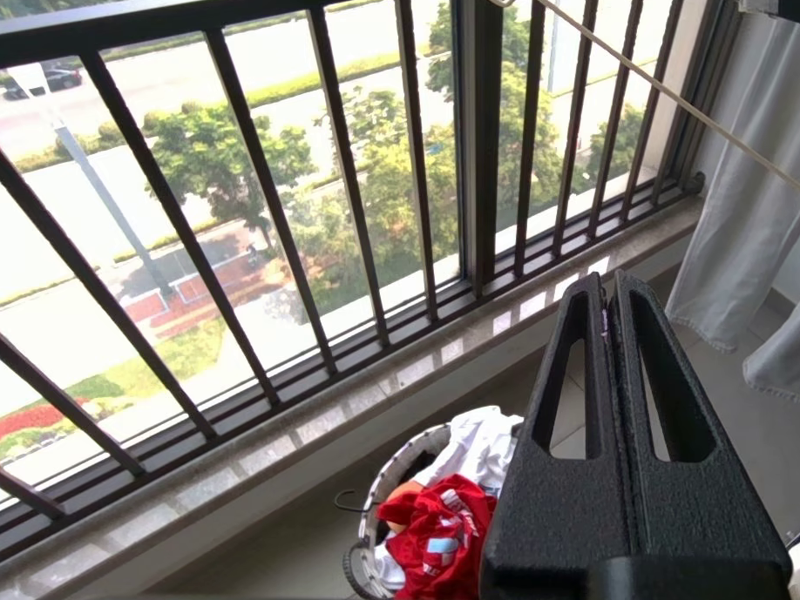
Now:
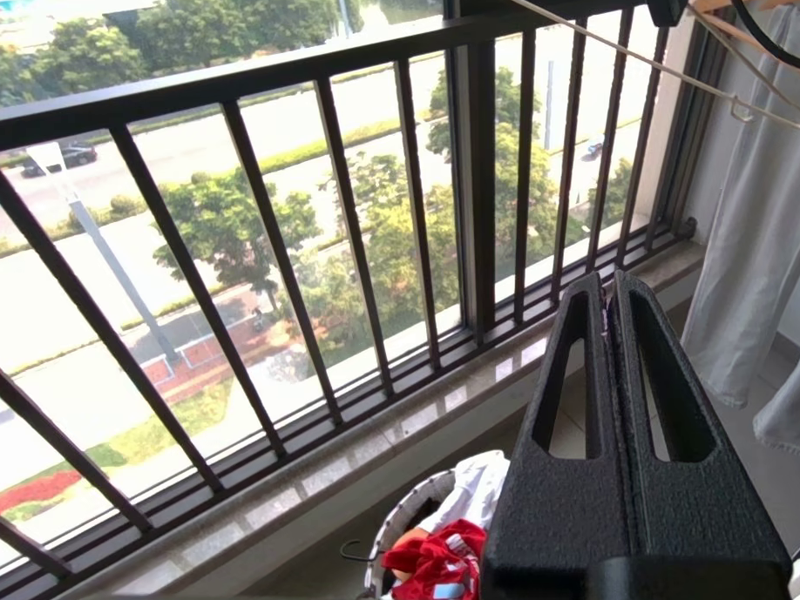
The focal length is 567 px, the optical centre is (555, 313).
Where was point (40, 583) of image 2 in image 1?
[33, 523]
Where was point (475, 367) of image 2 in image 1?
[473, 320]
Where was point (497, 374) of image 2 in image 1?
[495, 327]
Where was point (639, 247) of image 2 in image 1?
[645, 201]
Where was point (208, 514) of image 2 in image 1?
[202, 459]
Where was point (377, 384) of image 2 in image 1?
[373, 334]
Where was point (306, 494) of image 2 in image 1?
[300, 442]
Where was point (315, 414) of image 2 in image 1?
[309, 362]
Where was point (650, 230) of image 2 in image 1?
[657, 184]
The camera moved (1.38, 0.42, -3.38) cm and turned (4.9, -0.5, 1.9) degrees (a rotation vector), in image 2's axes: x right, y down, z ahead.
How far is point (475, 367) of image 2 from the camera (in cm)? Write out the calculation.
In image 1: (473, 320)
Lens distortion: small
Without the rotation = (473, 320) rotated by (-4.9, 0.5, -1.9) degrees = (479, 371)
Shift in x = 479 − 475 = 4 px, too small to triangulate
Depth ≈ 148.1 cm
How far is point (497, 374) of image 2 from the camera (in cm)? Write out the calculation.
In image 1: (495, 327)
Lens distortion: small
Without the rotation = (495, 327) rotated by (-4.9, 0.5, -1.9) degrees = (501, 378)
Shift in x = 501 − 497 = 4 px, too small to triangulate
Depth ≈ 148.3 cm
